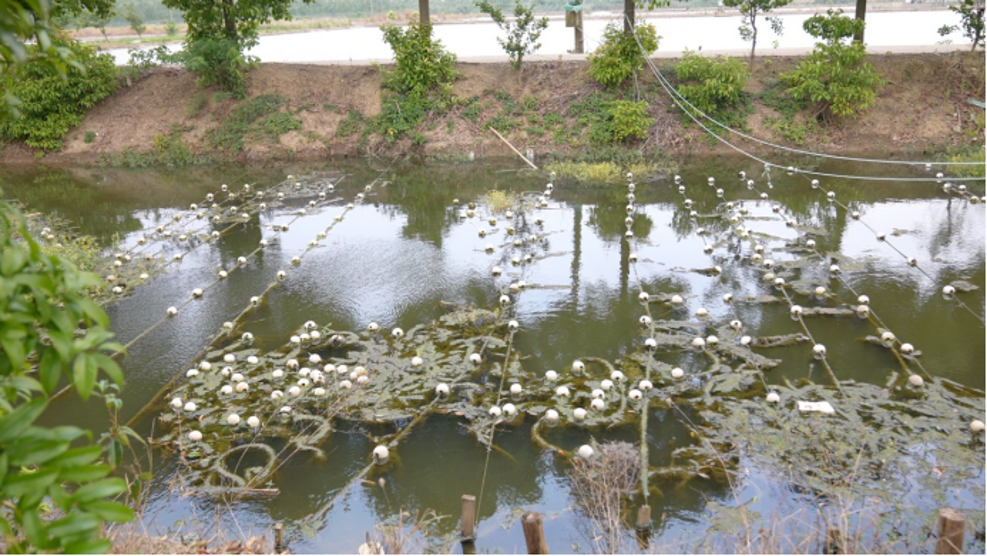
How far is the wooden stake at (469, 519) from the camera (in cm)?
338.1
